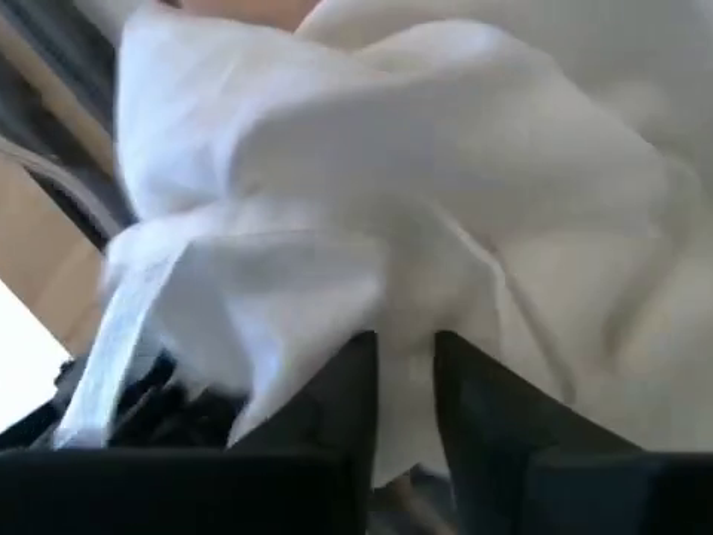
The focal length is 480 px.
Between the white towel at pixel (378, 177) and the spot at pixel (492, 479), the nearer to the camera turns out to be the spot at pixel (492, 479).
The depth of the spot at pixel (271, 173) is 10.9 cm.
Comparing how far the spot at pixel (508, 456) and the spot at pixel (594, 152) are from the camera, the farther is the spot at pixel (594, 152).
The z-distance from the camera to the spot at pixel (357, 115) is 10.7 cm.
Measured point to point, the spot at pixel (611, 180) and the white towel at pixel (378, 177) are 6.2 cm apart.
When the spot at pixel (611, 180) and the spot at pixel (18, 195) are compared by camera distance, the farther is the spot at pixel (18, 195).
